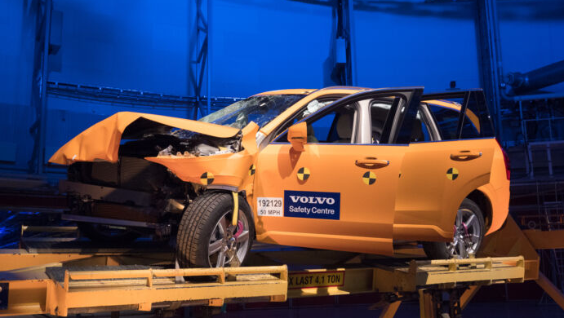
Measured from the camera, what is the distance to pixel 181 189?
402cm

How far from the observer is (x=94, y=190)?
13.5 feet

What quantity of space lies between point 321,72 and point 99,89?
21.5 ft

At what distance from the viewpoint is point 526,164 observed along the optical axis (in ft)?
46.6

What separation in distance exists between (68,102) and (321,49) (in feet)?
24.9

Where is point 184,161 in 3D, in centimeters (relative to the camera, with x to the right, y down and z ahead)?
(-66, 1, 346)

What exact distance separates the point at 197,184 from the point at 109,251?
1152 mm

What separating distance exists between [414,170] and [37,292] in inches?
112

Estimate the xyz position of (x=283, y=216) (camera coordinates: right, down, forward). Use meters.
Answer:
(0.01, 0.43, 3.82)

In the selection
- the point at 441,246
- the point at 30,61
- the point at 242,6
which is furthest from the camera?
the point at 242,6

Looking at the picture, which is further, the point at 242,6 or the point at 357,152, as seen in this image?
the point at 242,6

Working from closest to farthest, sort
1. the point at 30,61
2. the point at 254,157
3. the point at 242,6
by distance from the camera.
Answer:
the point at 254,157 < the point at 30,61 < the point at 242,6

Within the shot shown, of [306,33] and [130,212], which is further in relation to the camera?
[306,33]

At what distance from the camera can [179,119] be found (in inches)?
144

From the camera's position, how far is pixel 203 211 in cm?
337

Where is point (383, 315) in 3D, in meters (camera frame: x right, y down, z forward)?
(1.18, 1.83, 5.91)

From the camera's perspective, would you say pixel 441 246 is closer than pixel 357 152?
No

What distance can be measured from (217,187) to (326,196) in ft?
2.75

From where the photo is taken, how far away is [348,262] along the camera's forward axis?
529 centimetres

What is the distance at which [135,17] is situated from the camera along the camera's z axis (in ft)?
48.0

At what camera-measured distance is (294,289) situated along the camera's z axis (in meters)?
3.90

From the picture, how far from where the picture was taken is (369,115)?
4.37m

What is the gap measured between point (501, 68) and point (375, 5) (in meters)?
4.49
